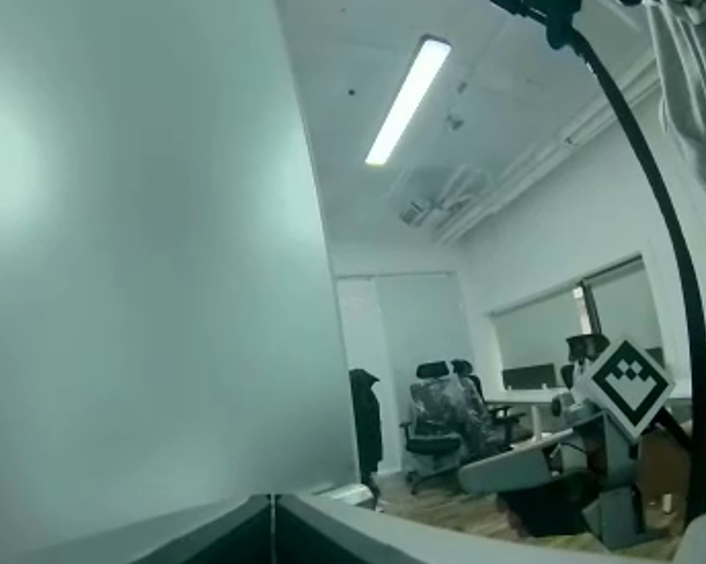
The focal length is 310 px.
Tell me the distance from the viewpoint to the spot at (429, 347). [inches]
141.0in.
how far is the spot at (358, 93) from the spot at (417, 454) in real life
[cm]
319.1cm.
